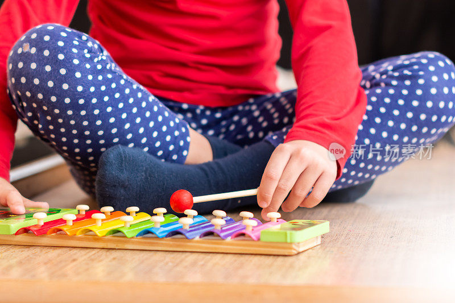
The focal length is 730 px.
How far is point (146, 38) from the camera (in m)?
1.017
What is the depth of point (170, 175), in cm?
85.7
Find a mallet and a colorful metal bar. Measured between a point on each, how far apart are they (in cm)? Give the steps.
Mallet: pixel (189, 199), depth: about 77.8 cm
Colorful metal bar: pixel (53, 224), depth: about 77.7 cm
Offset in the image plane: about 14.6 cm
Depth offset = 77.8 - 77.7 = 0.1 cm
Straight-line distance = sqrt(offset in the image plane^2 + depth offset^2) = sqrt(14.6^2 + 0.1^2) = 14.6 cm
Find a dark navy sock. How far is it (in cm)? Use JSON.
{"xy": [170, 177], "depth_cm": 85.7}
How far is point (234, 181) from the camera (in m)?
0.887
